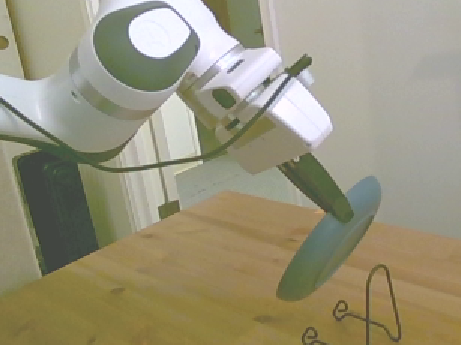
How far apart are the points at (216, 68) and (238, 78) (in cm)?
4.5
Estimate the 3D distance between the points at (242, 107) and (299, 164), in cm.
9.7
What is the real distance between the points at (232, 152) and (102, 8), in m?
0.238
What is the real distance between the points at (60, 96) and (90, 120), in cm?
3.6
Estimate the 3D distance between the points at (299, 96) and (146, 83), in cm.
14.1
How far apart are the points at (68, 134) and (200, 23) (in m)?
0.167
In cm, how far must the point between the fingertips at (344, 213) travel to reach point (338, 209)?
1.6
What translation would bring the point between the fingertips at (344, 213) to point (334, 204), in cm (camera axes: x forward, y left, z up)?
-1.6, 1.2, 1.2
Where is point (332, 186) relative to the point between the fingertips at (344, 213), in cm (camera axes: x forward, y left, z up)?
-1.5, 1.4, 3.2
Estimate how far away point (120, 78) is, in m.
0.507
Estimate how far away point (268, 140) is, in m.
0.619
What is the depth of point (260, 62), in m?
0.569
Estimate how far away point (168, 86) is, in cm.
53.5
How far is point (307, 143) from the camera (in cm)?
56.3
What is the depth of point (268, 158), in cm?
65.3
